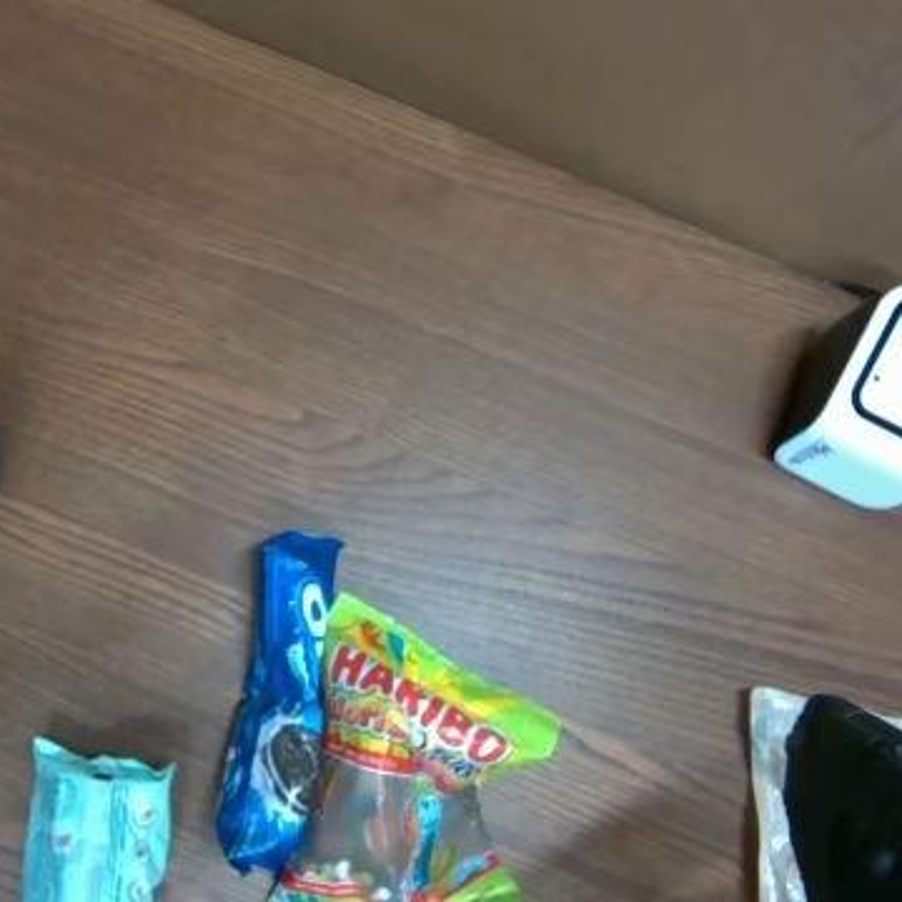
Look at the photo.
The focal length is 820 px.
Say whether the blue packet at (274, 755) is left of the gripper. yes
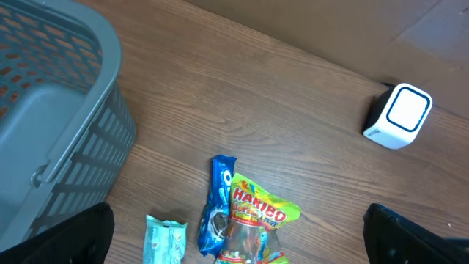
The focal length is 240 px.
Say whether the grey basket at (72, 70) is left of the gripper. yes
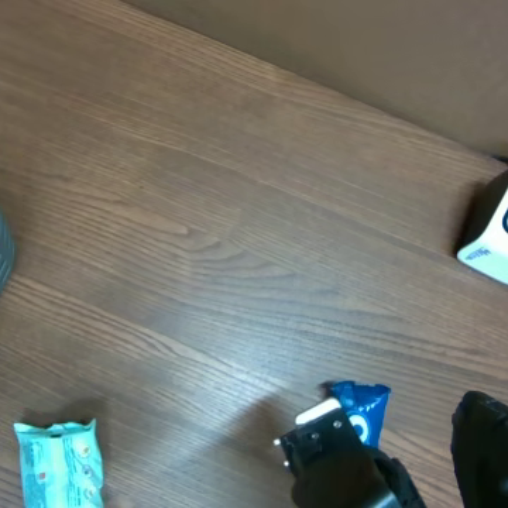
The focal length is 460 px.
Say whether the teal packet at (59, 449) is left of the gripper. yes
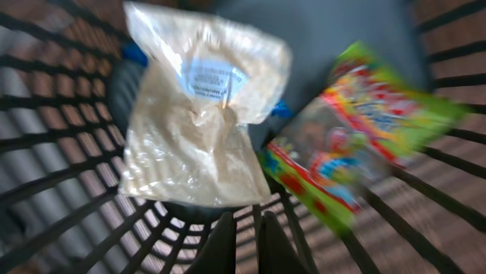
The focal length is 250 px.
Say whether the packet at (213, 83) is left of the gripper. yes
